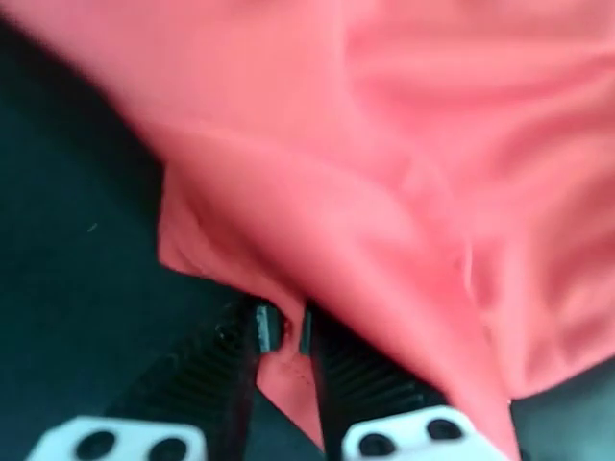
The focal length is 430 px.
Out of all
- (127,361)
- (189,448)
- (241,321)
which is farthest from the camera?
(127,361)

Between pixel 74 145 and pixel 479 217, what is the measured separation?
10.8cm

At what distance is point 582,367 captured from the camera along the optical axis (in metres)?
0.119

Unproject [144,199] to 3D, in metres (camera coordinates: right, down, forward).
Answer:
(-0.047, -0.009, 0.117)

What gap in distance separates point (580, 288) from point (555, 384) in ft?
0.092

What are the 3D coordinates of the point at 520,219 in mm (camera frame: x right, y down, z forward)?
(55, -3, 119)

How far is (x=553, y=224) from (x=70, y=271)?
13.6cm

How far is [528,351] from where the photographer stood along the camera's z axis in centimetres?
12.2

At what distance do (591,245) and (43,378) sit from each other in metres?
0.170

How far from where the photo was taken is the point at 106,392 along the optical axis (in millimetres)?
143

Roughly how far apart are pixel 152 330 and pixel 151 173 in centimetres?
5.0

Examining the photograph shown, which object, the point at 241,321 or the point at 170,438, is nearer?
the point at 170,438

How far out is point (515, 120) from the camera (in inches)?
4.45

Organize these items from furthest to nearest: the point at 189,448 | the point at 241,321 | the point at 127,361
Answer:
the point at 127,361 → the point at 241,321 → the point at 189,448

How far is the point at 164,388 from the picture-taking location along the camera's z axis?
0.086m

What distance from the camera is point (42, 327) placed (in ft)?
0.432

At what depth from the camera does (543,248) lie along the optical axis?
121 millimetres

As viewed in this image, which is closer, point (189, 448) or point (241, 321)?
point (189, 448)

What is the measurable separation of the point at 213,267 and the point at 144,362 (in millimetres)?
45

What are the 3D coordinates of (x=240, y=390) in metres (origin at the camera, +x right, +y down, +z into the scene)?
(-0.016, 0.034, 0.091)

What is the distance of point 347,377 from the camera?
0.092 metres

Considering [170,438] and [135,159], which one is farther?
[135,159]

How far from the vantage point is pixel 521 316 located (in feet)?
0.397
